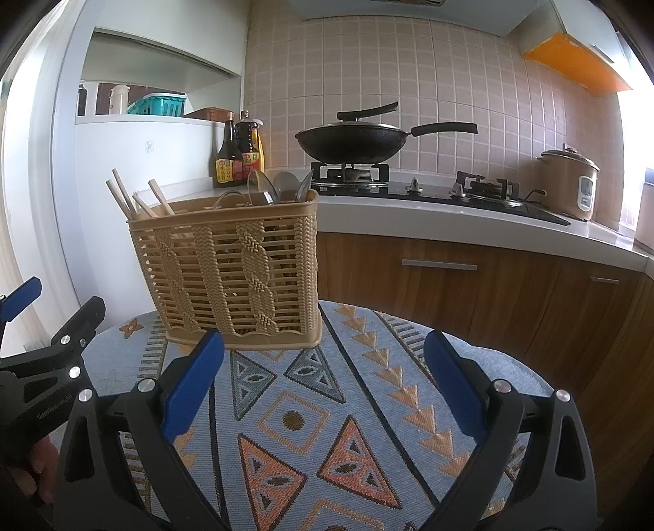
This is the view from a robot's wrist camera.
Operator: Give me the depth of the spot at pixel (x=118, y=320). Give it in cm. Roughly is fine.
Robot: Estimated at 45 cm.
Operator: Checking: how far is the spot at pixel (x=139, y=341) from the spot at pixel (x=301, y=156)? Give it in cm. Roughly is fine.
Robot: Looks like 89 cm.
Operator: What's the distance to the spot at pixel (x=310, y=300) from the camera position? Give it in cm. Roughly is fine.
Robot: I'd estimate 22 cm.
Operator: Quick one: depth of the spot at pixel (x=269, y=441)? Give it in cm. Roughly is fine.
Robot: About 15 cm.
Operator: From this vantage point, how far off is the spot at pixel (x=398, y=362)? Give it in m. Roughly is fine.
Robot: It's 0.22 m away.
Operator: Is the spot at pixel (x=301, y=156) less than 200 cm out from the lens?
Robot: Yes.
